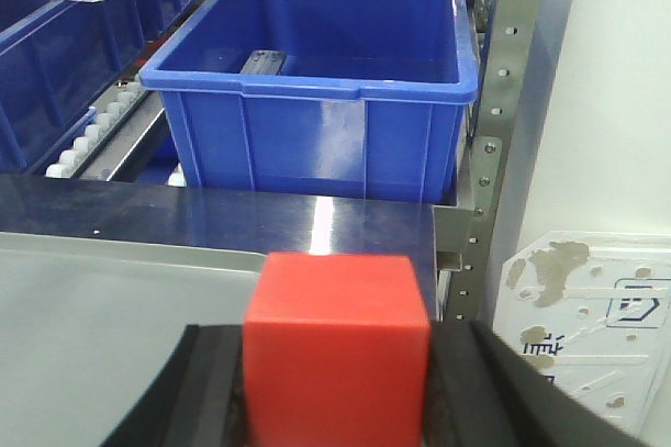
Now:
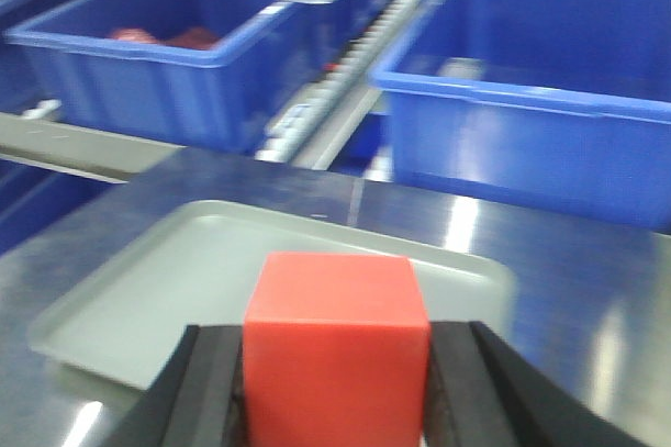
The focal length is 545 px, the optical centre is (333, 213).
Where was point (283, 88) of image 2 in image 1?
[74, 94]
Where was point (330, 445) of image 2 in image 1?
moved
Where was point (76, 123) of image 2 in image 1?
out of view
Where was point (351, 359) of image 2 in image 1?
moved
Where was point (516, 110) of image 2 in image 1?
[287, 101]
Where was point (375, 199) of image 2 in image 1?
[164, 205]
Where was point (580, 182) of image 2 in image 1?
[362, 166]
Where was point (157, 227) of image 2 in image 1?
out of view
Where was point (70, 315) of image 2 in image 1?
out of view
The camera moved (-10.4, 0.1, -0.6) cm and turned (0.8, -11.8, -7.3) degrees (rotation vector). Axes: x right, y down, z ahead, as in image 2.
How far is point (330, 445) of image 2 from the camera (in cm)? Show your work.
In image 1: it moved, so can't triangulate
Estimated depth ≈ 10.9 cm
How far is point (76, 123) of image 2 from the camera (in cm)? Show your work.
In image 1: out of view, so can't triangulate
Estimated depth ≈ 83.5 cm
